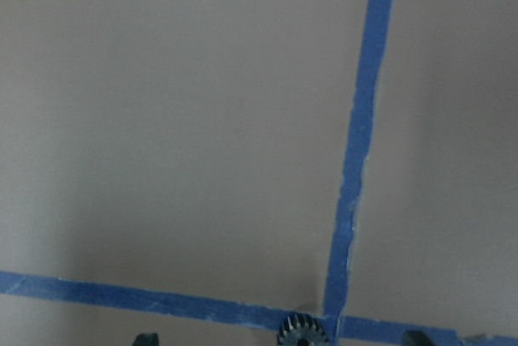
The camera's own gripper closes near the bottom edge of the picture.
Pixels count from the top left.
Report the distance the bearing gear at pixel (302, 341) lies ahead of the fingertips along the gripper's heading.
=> 0.8 cm
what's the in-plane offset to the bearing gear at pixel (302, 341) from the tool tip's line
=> 1.1 cm to the right; 0.4 cm down
